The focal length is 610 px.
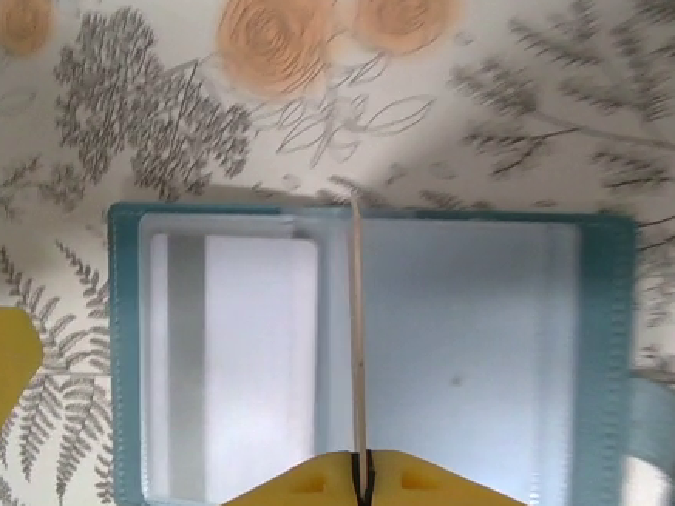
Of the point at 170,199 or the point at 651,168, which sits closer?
the point at 651,168

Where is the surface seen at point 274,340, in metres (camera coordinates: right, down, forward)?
(-0.020, 0.028, 0.194)

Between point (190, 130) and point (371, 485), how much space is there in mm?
152

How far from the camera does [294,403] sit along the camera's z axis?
19.3 cm

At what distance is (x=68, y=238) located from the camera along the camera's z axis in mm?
225

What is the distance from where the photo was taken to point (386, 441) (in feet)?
0.562

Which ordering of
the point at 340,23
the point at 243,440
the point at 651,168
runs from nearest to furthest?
the point at 651,168, the point at 340,23, the point at 243,440

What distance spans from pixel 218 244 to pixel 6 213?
9.6 centimetres

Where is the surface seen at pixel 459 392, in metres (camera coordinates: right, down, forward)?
(0.033, 0.038, 0.162)

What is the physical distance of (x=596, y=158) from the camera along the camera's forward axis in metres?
0.156

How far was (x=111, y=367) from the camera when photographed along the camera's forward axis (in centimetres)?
22.2

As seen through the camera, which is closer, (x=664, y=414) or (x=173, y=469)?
(x=664, y=414)

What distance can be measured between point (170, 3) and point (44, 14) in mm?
56

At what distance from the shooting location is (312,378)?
189mm

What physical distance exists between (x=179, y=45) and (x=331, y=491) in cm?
16.7

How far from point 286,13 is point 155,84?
0.174ft

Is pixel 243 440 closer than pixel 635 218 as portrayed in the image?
No

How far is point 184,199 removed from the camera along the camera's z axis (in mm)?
205

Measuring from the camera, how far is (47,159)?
8.91 inches

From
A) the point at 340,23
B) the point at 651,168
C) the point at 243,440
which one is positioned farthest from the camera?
the point at 243,440

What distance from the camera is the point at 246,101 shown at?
0.634 feet

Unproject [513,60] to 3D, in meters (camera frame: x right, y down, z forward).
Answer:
(0.048, -0.052, 0.162)
